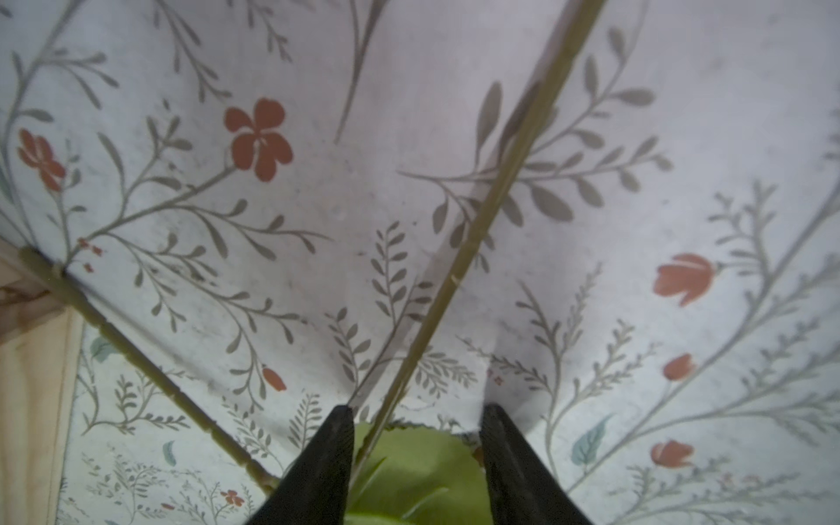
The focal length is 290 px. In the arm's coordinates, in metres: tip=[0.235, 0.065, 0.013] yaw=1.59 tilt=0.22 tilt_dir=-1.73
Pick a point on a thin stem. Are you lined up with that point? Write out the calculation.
Thin stem: pixel (477, 236)
Going straight down, the gripper lands at: (422, 407)
Offset right in the image ≈ 0.013 m
Offset up in the image ≈ 0.061 m
Image right, in the arm's axes = (cos(yaw), sin(yaw)) = (cos(1.59), sin(1.59)) = (-0.019, 1.000)
Image up, in the arm's axes = (-sin(yaw), cos(yaw)) = (-1.000, -0.019)
Move = offset right × image right + offset up × image up = 0.013 × (-0.019, 1.000) + 0.061 × (-1.000, -0.019) = (-0.061, 0.012) m
Target = tip + move = (0.235, 0.065) + (-0.061, 0.012) = (0.174, 0.077) m
Distance to move = √((-0.061)² + 0.012²) = 0.062 m
Lined up (within 0.02 m)? 0.062 ≥ 0.02, so no
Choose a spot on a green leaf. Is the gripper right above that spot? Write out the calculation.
Green leaf: pixel (423, 459)
Going straight down, the gripper lands at: (422, 407)
Offset right in the image ≈ 0.002 m
Offset up in the image ≈ -0.019 m
Image right, in the arm's axes = (cos(yaw), sin(yaw)) = (cos(1.59), sin(1.59)) = (-0.019, 1.000)
Image up, in the arm's axes = (-sin(yaw), cos(yaw)) = (-1.000, -0.019)
Move = offset right × image right + offset up × image up = 0.002 × (-0.019, 1.000) + (-0.019) × (-1.000, -0.019) = (0.019, 0.002) m
Target = tip + move = (0.235, 0.065) + (0.019, 0.002) = (0.254, 0.067) m
Distance to move = √(0.019² + 0.002²) = 0.019 m
Lined up (within 0.02 m)? 0.019 < 0.02, so yes
